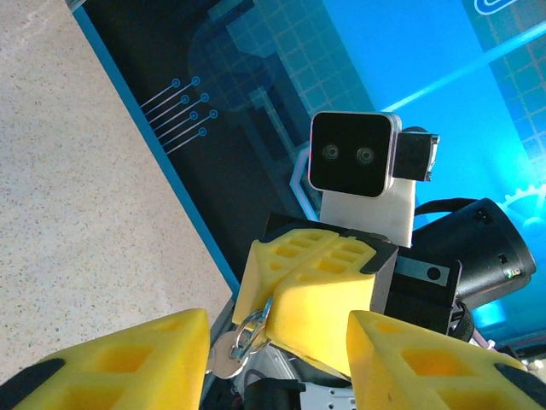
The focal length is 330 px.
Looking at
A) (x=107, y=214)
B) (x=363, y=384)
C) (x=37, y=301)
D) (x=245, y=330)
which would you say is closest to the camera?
(x=363, y=384)

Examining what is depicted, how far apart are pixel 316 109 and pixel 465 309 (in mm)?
473

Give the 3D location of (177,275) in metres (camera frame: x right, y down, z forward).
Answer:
(-0.159, 0.118, 0.553)

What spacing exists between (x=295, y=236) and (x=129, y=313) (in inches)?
14.62

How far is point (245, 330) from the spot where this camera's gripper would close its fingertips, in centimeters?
1.3

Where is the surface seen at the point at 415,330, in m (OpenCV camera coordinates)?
(0.033, 0.029, 0.076)

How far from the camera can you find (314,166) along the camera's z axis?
17.9cm

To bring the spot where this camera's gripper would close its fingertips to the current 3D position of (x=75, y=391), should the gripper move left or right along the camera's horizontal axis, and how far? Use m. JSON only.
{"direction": "left", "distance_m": 0.035}

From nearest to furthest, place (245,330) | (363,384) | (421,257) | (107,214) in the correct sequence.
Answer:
(363,384), (245,330), (421,257), (107,214)

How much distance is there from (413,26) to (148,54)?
50.6cm

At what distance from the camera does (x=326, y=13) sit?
58.4 cm

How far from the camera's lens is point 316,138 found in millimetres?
175

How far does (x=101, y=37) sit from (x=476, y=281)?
0.786 m

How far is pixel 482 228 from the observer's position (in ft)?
0.678

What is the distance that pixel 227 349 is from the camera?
0.333 ft

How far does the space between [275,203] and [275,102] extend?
0.200m

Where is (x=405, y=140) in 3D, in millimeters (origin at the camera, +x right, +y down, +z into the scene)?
(64, -31, 161)

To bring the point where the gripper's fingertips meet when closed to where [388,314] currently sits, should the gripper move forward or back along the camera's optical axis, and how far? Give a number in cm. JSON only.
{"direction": "forward", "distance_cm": 6.5}

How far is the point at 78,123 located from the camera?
1.646 feet

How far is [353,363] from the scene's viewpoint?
0.083 metres

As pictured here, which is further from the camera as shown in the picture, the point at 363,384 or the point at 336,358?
the point at 336,358

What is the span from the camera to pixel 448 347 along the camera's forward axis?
6.8cm

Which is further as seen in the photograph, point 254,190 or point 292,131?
point 254,190

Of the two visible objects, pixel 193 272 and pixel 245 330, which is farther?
pixel 193 272

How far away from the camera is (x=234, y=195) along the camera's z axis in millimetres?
700

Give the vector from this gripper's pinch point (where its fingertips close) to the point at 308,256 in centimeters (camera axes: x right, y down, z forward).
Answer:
(1.2, -1.5, 3.1)

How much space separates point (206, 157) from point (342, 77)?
31.0 cm
